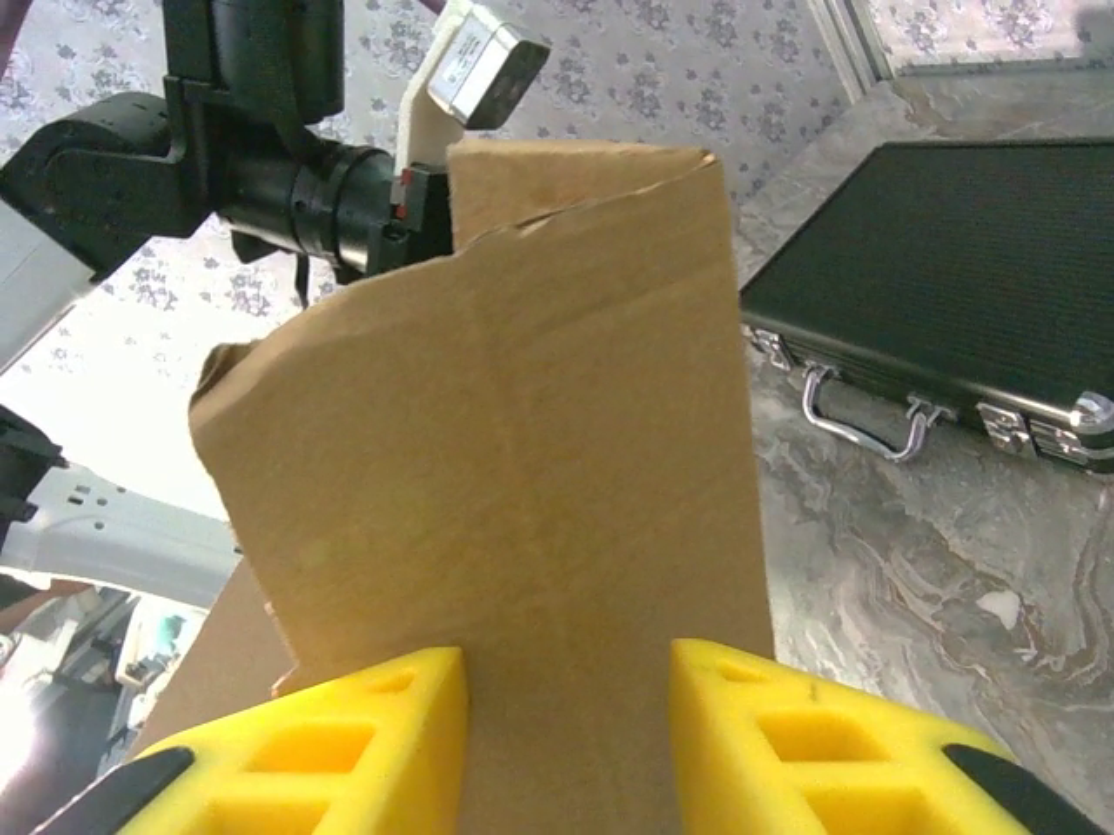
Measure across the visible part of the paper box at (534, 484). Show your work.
True size ≈ 7.9 cm
Endpoints: (193, 432), (758, 518)
Size in pixels = sqrt((758 - 193)^2 + (518 - 432)^2) = 572 px
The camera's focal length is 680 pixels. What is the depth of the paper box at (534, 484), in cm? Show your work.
Distance = focal length * true size / size in pixels = 680 * 7.9 / 572 = 9.4 cm
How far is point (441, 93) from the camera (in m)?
0.272
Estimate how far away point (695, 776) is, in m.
0.077
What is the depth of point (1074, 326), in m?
0.358
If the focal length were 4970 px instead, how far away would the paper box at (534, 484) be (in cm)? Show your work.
Distance = focal length * true size / size in pixels = 4970 * 7.9 / 572 = 68.6 cm
